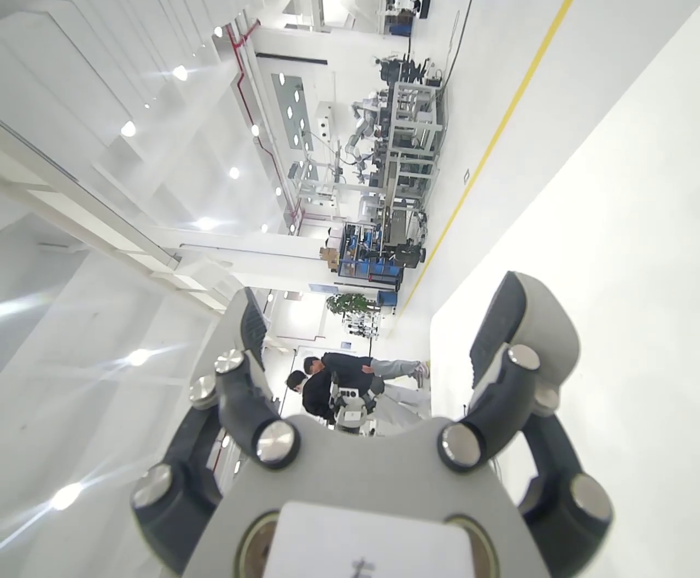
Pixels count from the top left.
lens-to-point at (214, 154) distance ... 15.8 ft
lens-to-point at (611, 464) distance ... 0.7 ft
lens-to-point at (135, 224) distance ... 13.3 ft
lens-to-point at (287, 317) distance ... 23.6 ft
lens-to-point at (364, 51) distance ... 17.3 ft
lens-to-point at (378, 167) distance ... 13.9 ft
